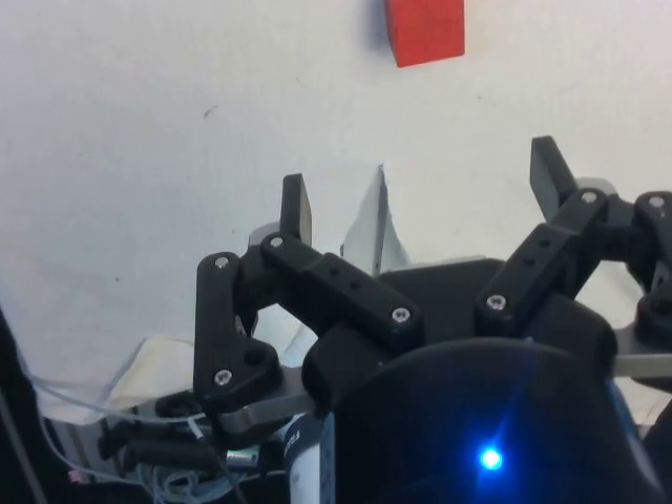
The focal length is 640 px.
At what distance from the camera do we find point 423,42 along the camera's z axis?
1.488ft

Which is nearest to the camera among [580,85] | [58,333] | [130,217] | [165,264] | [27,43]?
[27,43]

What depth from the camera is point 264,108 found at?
1.741 ft

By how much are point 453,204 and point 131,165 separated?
0.969 feet

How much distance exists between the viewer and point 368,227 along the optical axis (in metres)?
0.620

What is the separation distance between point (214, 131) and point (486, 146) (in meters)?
0.239

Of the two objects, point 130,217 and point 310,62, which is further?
point 130,217

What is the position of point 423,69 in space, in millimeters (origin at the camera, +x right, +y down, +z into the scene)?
(69, -157, 520)

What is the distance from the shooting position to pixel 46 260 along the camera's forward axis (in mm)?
618

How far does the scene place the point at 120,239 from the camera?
609mm

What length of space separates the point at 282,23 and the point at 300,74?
0.137ft

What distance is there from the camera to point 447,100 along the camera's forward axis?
0.539 m

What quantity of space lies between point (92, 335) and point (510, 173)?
46.3 cm

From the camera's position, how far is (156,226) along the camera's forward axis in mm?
602

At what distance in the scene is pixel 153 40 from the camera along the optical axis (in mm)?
487

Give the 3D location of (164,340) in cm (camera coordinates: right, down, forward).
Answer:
(-19.0, 8.5, 70.1)

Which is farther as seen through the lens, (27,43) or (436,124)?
(436,124)

